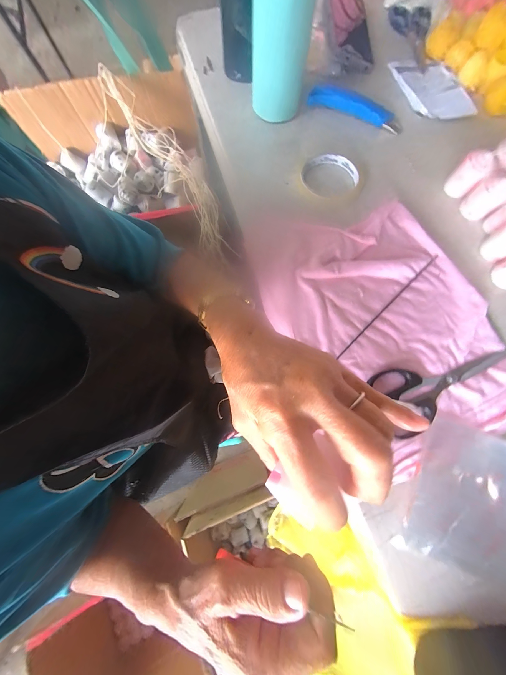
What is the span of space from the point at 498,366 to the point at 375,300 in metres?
0.15

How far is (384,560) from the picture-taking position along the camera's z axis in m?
0.20

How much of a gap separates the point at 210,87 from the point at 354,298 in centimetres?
42.5

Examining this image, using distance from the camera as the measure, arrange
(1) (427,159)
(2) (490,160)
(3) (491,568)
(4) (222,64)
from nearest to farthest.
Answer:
1. (3) (491,568)
2. (2) (490,160)
3. (1) (427,159)
4. (4) (222,64)

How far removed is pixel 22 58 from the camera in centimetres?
148.9

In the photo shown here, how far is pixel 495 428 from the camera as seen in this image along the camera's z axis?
226 millimetres

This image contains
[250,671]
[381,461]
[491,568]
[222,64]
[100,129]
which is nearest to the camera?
[381,461]

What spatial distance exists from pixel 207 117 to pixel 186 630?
605 mm

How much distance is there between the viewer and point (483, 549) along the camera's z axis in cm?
20.4

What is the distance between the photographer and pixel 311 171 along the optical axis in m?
0.31

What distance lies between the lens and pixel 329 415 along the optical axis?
11.1cm

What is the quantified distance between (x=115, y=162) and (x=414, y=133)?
0.57 metres

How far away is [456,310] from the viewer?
254 mm

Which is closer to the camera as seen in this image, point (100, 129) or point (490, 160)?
point (490, 160)

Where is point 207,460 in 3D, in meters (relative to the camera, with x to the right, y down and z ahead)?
(-0.073, 0.196, 0.346)

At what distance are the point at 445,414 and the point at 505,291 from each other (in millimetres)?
177

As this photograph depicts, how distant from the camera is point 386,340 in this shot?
0.820 ft

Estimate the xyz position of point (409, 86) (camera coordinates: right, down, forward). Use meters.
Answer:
(0.252, -0.405, 0.351)

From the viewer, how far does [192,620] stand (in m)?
0.14

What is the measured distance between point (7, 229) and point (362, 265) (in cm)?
31.8

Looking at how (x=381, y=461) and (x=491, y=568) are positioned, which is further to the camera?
(x=491, y=568)

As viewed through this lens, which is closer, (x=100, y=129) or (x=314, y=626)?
(x=314, y=626)

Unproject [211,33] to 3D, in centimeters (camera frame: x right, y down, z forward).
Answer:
(-7.1, -52.5, 37.6)
